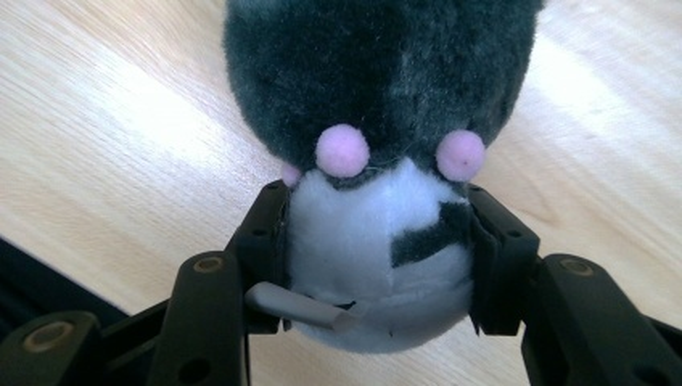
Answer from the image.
Q: Please report the distance between the lens and the plush toy at 378,161.
(A) 11.4 cm
(B) 7.3 cm
(C) 17.8 cm
A: B
Q: What is the distance between the camera and pixel 587,86?
(A) 25.9 cm
(B) 110.3 cm
(C) 12.5 cm
(D) 53.4 cm
A: C
Q: Given pixel 637,164 and pixel 435,235, return the one farther from the camera.
(A) pixel 435,235
(B) pixel 637,164
A: B
Q: Is pixel 547,282 less than 10 cm away from where the picture was taken?
(A) Yes
(B) No
A: A
